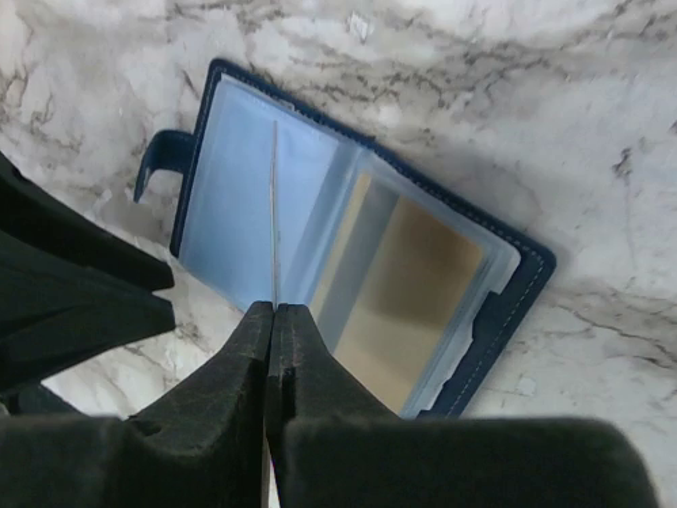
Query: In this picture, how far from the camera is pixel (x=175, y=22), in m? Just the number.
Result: 0.253
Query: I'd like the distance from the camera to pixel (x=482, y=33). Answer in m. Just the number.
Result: 0.187
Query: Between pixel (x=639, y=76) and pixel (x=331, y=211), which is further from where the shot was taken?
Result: pixel (x=331, y=211)
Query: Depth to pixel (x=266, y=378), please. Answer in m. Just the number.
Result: 0.097
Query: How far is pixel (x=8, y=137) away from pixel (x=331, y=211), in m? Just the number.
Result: 0.247
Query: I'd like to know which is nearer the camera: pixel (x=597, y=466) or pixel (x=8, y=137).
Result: pixel (x=597, y=466)
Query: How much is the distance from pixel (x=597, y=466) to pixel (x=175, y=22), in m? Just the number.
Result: 0.262
